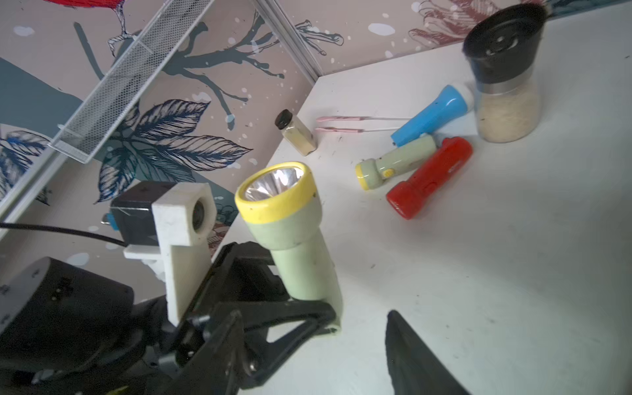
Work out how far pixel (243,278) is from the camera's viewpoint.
around 190 mm
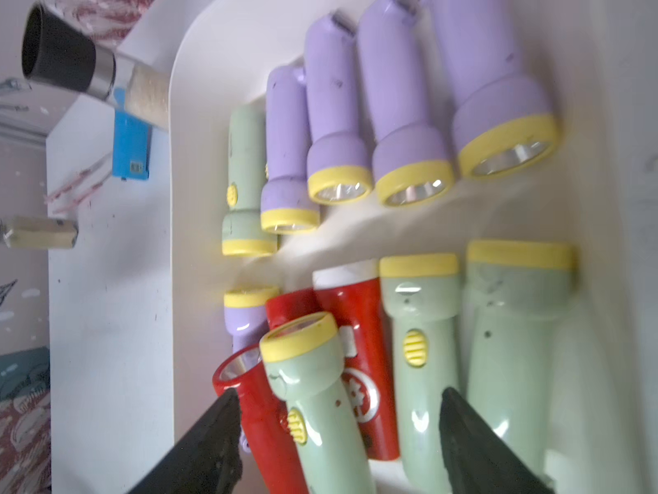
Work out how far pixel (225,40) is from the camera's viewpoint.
around 222 mm
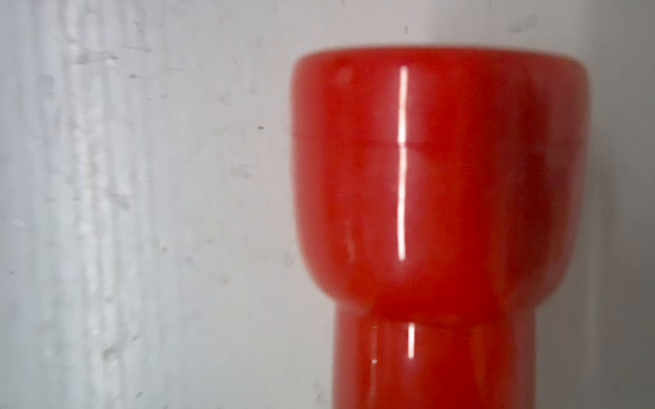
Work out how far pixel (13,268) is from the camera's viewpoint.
around 129 mm
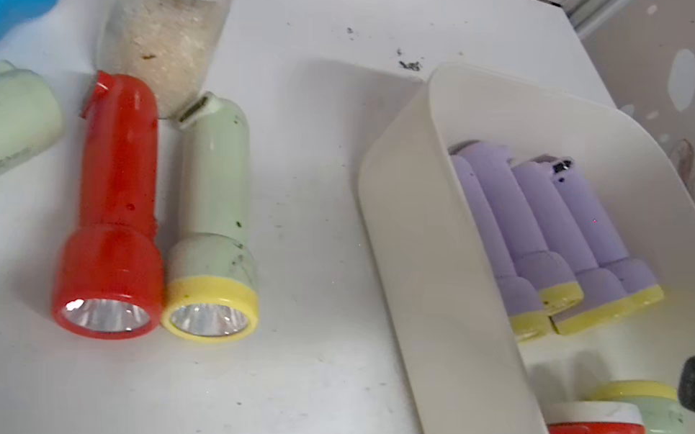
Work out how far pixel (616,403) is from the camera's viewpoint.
around 321 mm
